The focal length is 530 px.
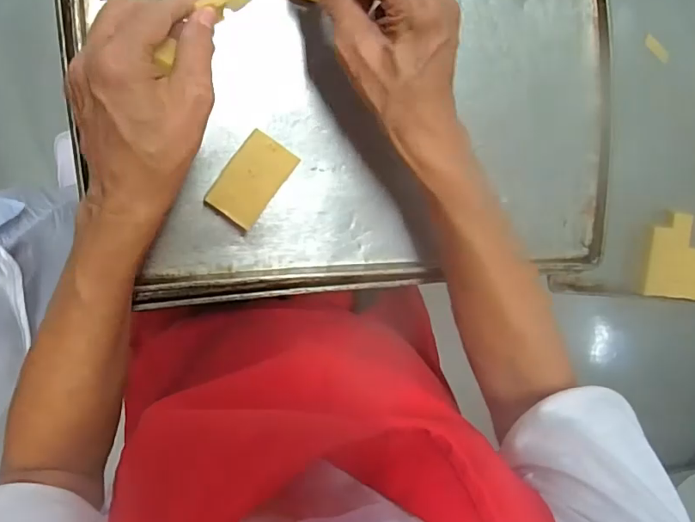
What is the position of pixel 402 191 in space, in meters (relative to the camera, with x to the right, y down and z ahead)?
(0.045, -0.056, 0.425)

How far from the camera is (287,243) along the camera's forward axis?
0.402 meters

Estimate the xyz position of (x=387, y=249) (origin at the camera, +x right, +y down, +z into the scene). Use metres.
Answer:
(0.033, -0.009, 0.434)

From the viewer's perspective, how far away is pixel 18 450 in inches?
11.43

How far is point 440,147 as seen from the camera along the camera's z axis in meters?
0.326

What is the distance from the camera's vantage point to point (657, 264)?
0.601 metres

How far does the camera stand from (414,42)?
283mm

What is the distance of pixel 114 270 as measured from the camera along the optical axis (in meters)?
0.286

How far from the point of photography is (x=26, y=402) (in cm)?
29.7

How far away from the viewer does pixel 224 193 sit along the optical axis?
377mm

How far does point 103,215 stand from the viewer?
0.915ft
